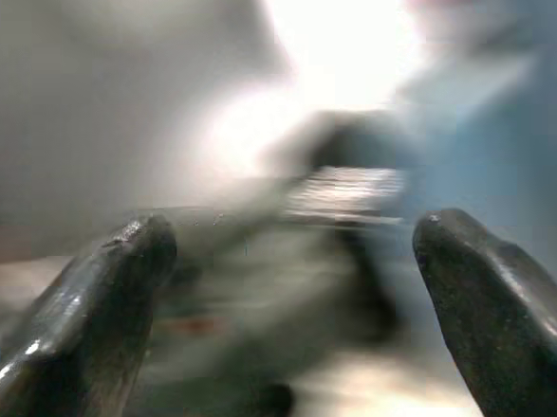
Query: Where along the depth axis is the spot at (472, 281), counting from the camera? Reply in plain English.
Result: Around 76 mm.
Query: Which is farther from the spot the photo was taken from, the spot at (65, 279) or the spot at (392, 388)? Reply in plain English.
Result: My answer is the spot at (392, 388).
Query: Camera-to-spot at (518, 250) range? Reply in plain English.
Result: It's about 73 mm away.
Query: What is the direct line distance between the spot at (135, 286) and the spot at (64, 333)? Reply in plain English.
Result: roughly 18 mm
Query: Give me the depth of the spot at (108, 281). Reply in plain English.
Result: Around 67 mm.
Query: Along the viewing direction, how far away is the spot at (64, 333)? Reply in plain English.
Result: It's roughly 59 mm from the lens.
